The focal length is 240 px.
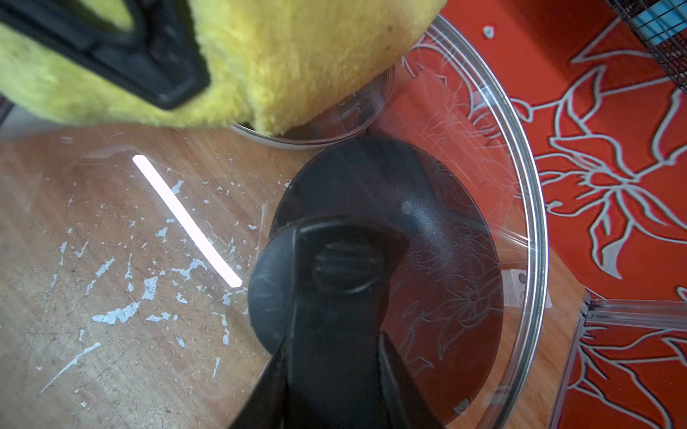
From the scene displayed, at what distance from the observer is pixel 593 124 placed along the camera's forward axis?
15.24 inches

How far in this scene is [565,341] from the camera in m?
0.458

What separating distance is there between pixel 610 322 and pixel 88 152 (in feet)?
3.116

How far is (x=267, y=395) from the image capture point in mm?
66

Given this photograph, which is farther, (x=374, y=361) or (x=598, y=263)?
(x=598, y=263)

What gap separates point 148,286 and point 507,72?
2.028 feet

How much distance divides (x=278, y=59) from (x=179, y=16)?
2.6 cm

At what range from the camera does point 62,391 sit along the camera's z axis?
223mm

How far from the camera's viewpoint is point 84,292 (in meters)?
0.247

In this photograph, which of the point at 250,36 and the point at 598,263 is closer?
the point at 250,36

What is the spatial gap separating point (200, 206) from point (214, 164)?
0.058 meters

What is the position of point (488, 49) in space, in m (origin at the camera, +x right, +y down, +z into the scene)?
(0.273, -0.267, 0.430)

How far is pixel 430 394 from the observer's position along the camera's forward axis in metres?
0.168

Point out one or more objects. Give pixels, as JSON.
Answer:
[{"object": "cloth", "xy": [297, 67]}]

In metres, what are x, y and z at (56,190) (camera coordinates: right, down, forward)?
(-0.305, -0.019, 0.261)

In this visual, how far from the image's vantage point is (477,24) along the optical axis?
42.3cm

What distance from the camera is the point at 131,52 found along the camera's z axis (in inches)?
2.48

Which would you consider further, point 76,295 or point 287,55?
point 76,295
